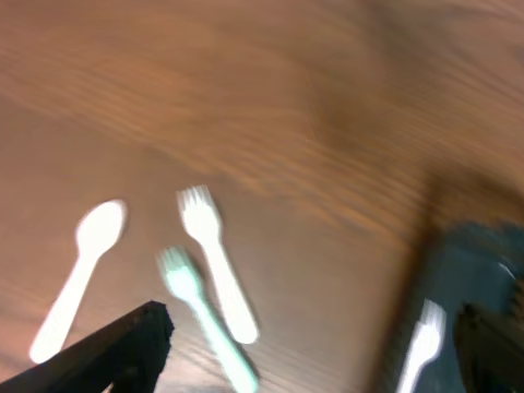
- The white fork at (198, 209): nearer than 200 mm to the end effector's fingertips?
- No
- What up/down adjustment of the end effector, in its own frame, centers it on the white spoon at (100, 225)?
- 103 mm down
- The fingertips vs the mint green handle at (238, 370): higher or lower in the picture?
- Higher
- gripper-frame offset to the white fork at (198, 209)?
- 108 mm to the left, 92 mm down, 237 mm forward
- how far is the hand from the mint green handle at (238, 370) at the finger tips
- 283 mm
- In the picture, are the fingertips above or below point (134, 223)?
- Below
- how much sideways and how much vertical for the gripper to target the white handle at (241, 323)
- 64 mm to the left, 187 mm down
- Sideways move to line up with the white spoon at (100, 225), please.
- 202 mm to the left
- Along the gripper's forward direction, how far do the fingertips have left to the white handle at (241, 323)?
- 181 mm
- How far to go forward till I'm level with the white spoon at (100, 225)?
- 224 mm
